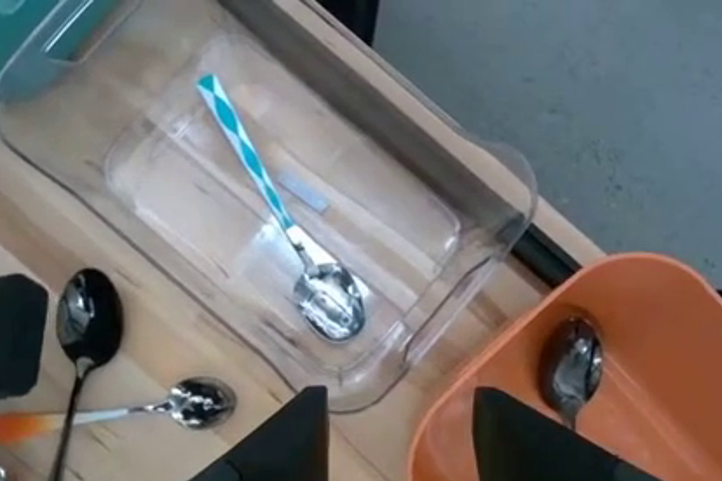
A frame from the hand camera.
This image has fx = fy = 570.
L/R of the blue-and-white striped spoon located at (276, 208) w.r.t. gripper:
Left
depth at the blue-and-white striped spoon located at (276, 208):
37.7 cm
